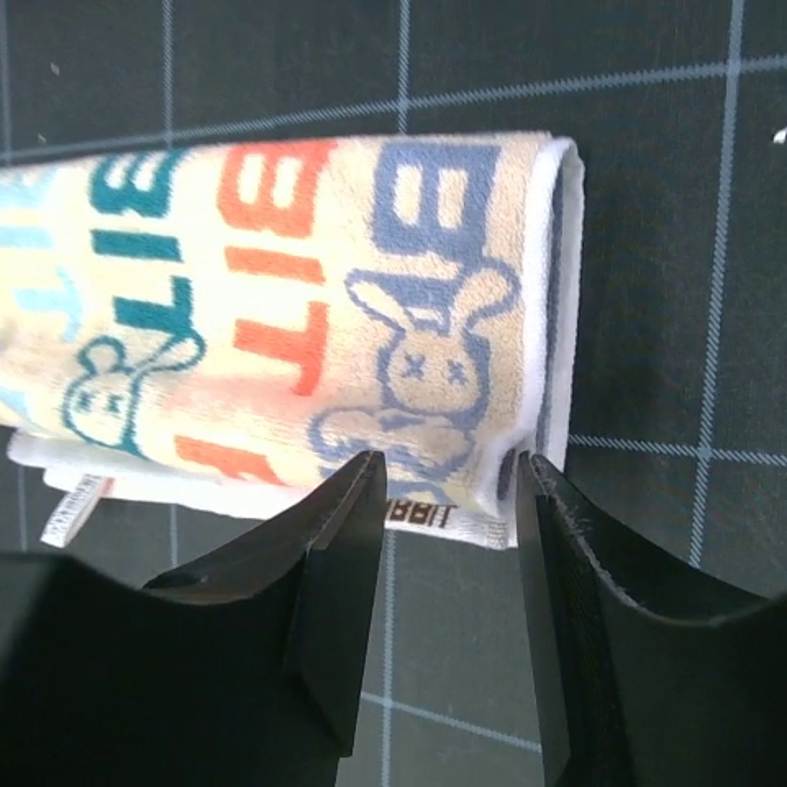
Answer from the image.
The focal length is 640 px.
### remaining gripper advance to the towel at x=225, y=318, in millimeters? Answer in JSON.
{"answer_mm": 84}

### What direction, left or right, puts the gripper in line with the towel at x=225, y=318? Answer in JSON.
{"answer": "left"}

